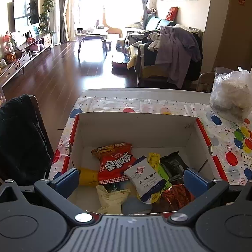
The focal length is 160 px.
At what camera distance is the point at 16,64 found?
2132mm

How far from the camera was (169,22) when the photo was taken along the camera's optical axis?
2.537 m

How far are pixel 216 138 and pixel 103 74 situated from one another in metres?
2.317

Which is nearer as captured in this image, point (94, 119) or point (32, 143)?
point (94, 119)

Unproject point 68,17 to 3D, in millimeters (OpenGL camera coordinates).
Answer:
(-1632, 3048, -3659)

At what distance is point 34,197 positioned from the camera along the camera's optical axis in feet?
0.253

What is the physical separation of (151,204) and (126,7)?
185.33 inches

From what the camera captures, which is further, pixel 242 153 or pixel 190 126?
pixel 242 153

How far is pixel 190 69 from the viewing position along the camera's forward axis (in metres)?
1.932

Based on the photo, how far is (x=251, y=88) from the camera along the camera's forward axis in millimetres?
441

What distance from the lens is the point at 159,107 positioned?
571mm

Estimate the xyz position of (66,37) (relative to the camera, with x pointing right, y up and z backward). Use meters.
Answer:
(-1.698, 2.506, -3.915)

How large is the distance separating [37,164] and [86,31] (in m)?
3.277

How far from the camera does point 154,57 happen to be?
184.6 cm

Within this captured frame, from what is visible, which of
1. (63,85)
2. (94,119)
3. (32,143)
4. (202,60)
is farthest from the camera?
(63,85)

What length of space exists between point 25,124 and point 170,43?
5.821 ft

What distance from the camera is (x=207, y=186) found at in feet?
0.299
